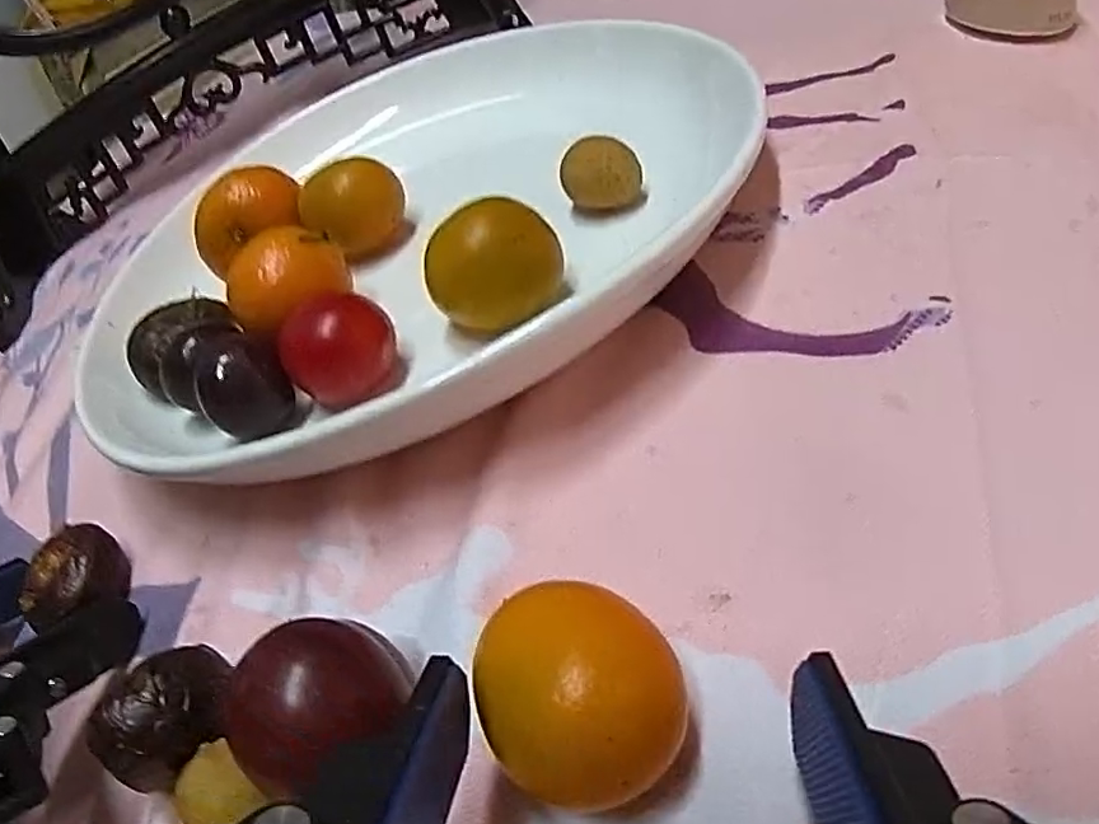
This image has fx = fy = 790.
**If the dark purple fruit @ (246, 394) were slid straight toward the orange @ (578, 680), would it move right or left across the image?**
right

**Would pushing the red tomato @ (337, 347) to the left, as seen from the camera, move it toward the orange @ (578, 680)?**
no

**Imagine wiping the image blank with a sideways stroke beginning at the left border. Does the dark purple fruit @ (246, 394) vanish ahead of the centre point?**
yes

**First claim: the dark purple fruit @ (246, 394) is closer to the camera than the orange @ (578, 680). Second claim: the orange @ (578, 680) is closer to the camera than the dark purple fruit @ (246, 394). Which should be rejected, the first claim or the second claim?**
the first claim

